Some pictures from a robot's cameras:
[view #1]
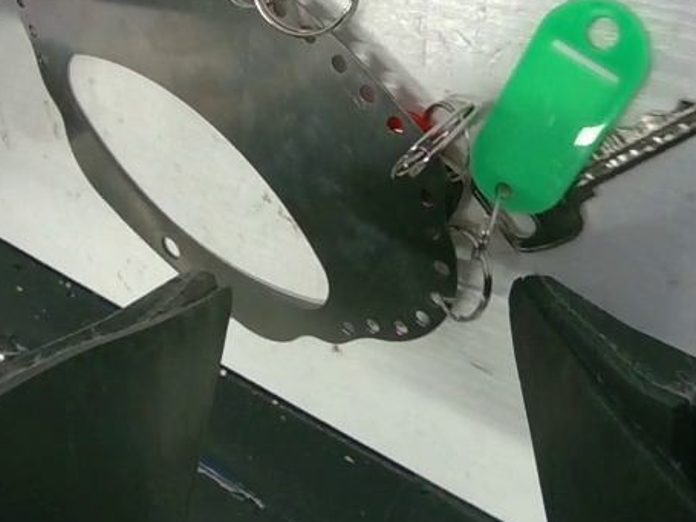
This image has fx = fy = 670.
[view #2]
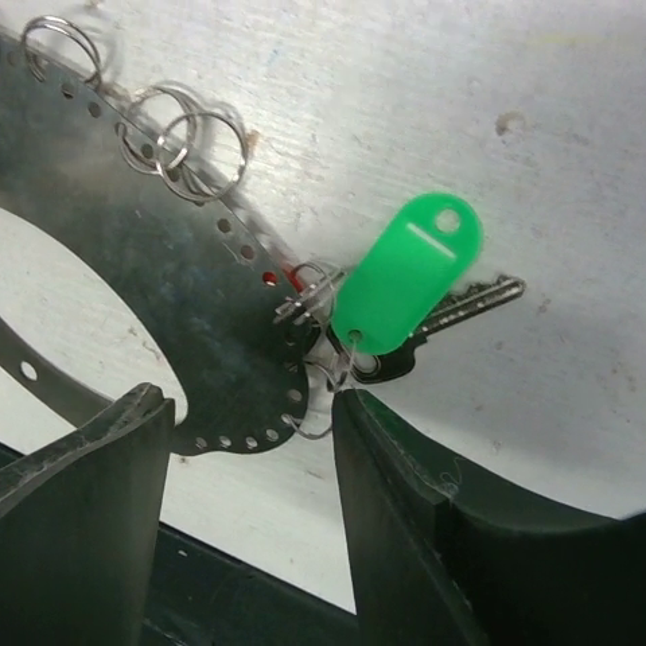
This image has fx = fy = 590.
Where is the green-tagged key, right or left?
right

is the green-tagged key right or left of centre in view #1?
right

